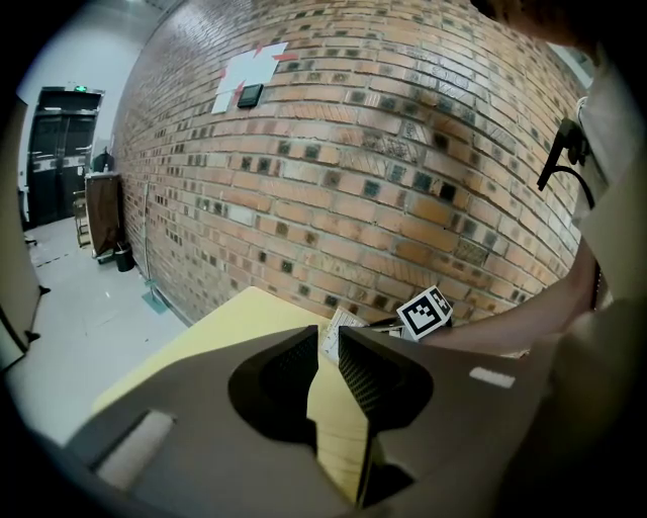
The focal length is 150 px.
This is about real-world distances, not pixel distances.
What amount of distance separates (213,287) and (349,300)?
2.165ft

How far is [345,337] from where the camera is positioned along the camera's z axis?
97mm

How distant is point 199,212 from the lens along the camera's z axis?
54.9 centimetres

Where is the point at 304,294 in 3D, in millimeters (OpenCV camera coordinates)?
(-70, 138, 517)

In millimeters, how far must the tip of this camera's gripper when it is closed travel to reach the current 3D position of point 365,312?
410

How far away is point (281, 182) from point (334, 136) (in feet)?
0.658

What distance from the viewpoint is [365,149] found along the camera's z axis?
0.341m

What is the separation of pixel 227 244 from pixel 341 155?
51.9cm

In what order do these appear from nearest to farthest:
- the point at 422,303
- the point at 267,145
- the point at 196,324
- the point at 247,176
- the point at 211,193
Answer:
the point at 422,303
the point at 196,324
the point at 267,145
the point at 247,176
the point at 211,193

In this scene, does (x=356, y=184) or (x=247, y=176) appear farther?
(x=247, y=176)

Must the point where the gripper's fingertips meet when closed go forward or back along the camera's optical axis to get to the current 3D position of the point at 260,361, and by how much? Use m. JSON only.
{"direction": "back", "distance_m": 0.056}

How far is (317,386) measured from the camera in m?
0.296

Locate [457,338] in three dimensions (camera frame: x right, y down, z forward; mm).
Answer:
(243, 153, 206)

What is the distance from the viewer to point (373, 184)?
36.4 cm

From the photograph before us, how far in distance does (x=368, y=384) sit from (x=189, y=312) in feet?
4.266

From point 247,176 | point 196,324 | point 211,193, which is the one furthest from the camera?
point 211,193

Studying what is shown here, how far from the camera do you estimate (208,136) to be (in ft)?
1.419

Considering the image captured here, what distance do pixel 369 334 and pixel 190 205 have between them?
2.789 ft

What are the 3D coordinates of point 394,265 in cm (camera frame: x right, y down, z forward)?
(19.9, 2.9, 41.0)

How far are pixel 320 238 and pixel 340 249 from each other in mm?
65

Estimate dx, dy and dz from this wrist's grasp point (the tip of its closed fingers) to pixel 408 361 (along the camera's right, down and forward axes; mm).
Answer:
(29, -6, -56)

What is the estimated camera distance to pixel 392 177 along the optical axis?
13.62 inches

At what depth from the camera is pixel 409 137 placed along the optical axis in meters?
0.301

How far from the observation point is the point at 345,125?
1.091ft

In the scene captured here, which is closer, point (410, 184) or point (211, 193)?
point (410, 184)

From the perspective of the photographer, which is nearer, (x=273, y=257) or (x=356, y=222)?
(x=356, y=222)

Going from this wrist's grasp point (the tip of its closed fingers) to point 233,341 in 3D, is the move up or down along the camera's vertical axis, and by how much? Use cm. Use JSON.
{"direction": "down", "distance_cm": 17.5}
